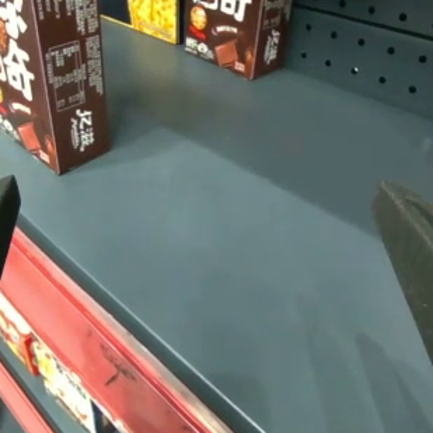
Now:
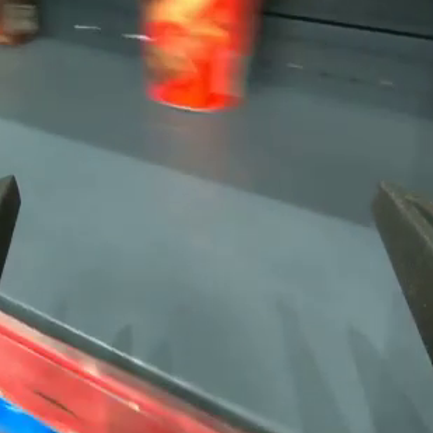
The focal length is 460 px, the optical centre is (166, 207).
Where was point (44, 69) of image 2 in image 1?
[296, 113]
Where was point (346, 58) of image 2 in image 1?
out of view
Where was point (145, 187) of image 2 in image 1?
out of view
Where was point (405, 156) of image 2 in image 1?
out of view
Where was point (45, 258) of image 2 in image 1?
[362, 418]
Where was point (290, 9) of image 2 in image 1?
out of view
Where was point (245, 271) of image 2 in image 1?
out of view
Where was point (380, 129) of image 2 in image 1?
out of view
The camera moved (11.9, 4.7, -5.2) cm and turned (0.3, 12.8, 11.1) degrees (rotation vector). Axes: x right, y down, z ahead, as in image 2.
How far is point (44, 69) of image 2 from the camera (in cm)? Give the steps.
Same point in image 1: (296, 113)
Lens distortion: small
With the camera's turn undone = (296, 113) rotated by (-0.3, -12.8, -11.1) degrees = (171, 106)
Parallax in x = 171 - 44 = 127 px
Pixels from centre = 171 - 166 = 5 px
Depth = (focal length × move right - pixels from centre × move ahead) / parallax = (460 × 11.9 - 5 × (-5.2)) / 127 = (5474 - (-26)) / 127 = 5500 / 127 = 43.3 cm
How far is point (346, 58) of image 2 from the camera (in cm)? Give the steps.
Same point in image 1: out of view, so can't triangulate
Estimated depth ≈ 38.0 cm
